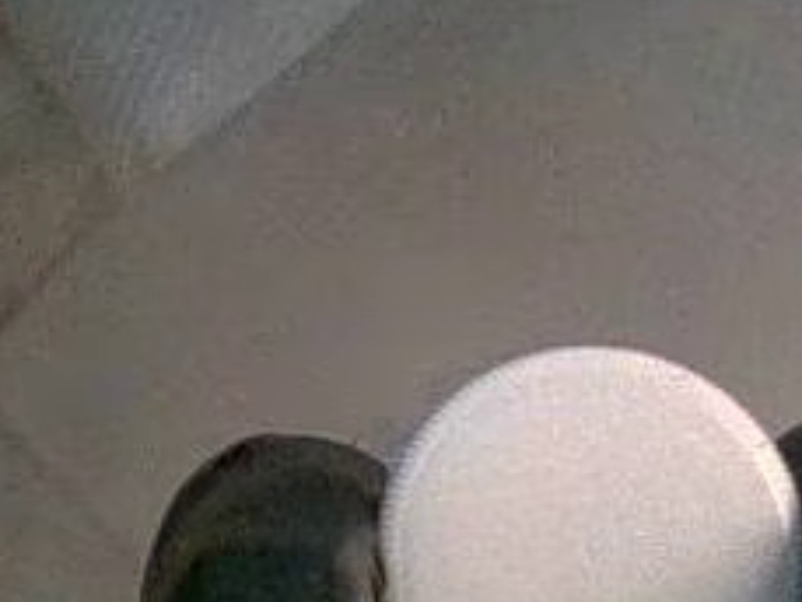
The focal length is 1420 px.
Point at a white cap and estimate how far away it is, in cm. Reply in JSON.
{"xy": [590, 512], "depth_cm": 8.8}
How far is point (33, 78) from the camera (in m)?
0.719
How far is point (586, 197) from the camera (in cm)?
65.9
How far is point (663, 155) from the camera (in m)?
0.650
